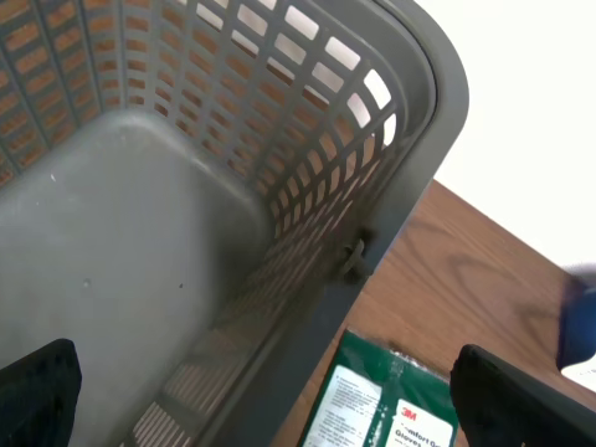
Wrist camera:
Operator: What's nearer the camera in this picture, pixel column 466, row 260 or pixel column 93, row 399? Answer in a sentence.
Robot: Pixel column 93, row 399 is closest.
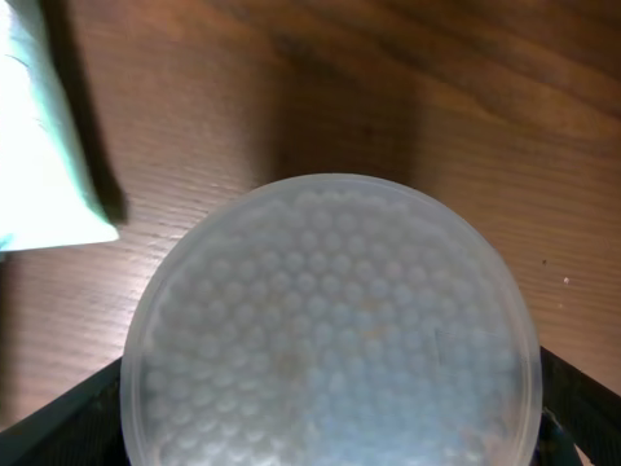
Operator: What's nearer the camera in this picture, pixel column 97, row 210 or pixel column 338, row 232? Answer in a sentence.
Robot: Pixel column 338, row 232 is closest.
